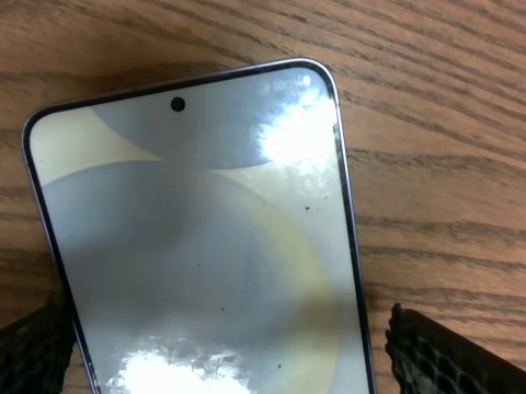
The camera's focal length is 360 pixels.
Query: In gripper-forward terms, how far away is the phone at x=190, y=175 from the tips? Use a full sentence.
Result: Moving straight along its axis, the tool tip reaches the level of the phone at x=190, y=175 after 17 mm.
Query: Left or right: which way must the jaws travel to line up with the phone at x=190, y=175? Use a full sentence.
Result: Horizontally, the phone at x=190, y=175 is offset from the gripper to the left.
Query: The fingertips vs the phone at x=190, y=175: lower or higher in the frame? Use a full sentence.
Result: In the frame, the fingertips appear lower than the phone at x=190, y=175.
